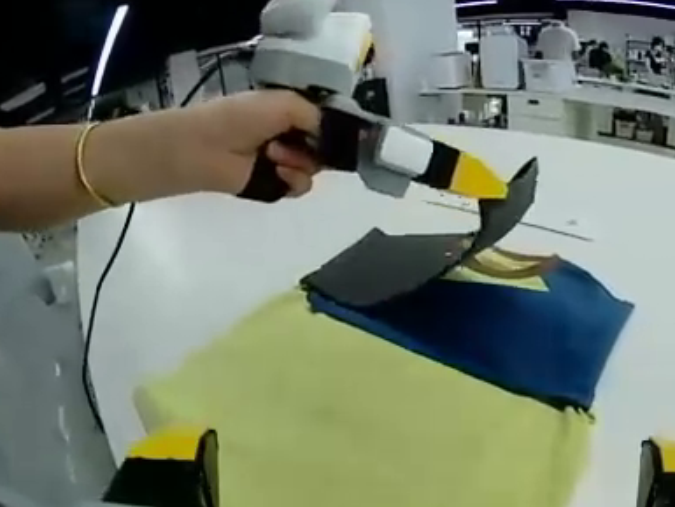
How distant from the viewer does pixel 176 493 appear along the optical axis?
0.227ft

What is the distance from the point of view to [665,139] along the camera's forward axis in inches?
118.61

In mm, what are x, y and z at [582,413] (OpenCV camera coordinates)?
(170, 116, 204)

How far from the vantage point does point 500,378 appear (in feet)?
0.842

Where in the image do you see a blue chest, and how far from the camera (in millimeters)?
[493,325], 309 millimeters

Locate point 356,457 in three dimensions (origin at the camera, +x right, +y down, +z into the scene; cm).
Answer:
(0.8, 14.2, 23.3)

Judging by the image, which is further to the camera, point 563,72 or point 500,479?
point 563,72

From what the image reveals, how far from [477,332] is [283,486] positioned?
0.210 m

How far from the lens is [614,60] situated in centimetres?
380.1

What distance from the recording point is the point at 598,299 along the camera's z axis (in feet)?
0.978

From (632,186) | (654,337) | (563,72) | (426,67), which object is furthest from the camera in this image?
(426,67)

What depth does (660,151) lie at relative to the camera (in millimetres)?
2893

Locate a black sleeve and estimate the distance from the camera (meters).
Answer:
(388, 269), 0.433 meters

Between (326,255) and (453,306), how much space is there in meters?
0.210

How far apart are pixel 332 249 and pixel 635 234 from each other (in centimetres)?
43.2

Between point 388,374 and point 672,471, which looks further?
point 388,374

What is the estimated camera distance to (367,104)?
2.715m

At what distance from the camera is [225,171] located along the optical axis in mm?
208

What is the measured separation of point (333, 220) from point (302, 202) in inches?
5.20
